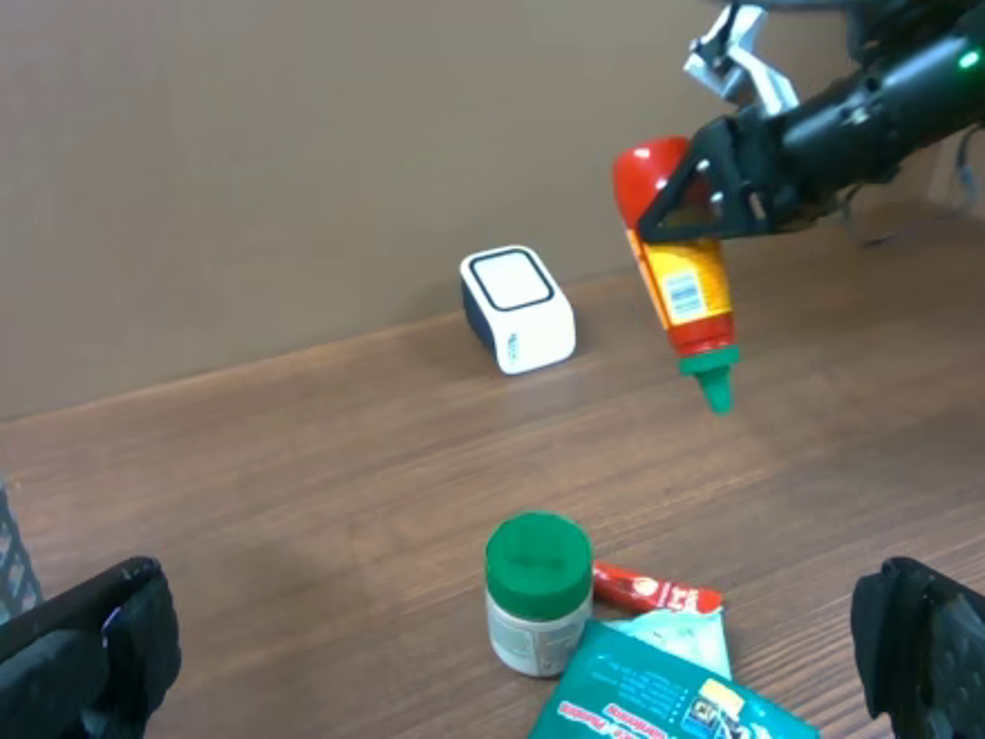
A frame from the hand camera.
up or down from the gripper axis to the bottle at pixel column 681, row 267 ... down
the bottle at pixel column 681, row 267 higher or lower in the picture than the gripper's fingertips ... higher
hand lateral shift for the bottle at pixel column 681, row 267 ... 9.7cm right
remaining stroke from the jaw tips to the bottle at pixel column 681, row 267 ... 35.8cm
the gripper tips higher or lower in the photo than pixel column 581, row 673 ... higher
